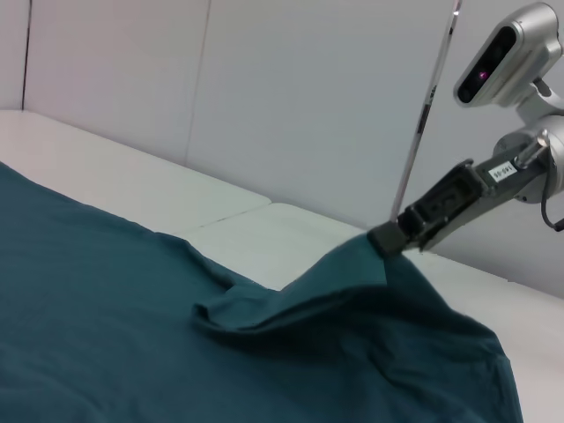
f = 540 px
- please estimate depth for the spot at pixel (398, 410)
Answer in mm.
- The depth is 385 mm.
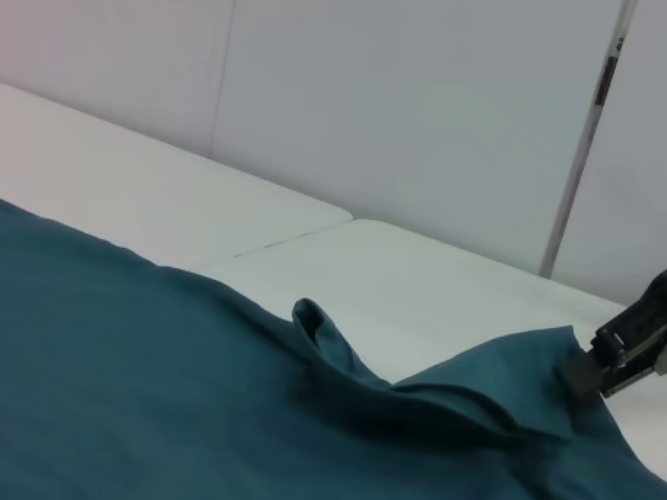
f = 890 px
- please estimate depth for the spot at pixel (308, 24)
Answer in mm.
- The depth is 857 mm.
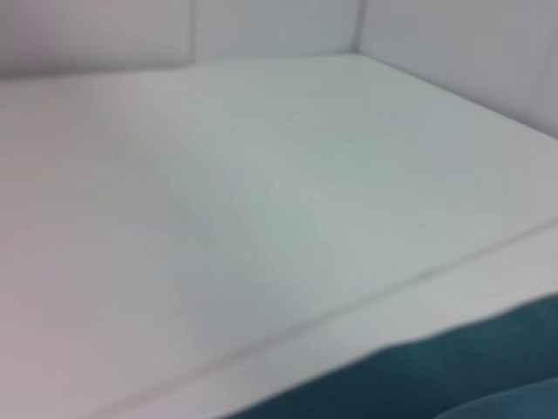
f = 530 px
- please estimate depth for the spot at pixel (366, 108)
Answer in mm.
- The depth is 815 mm.
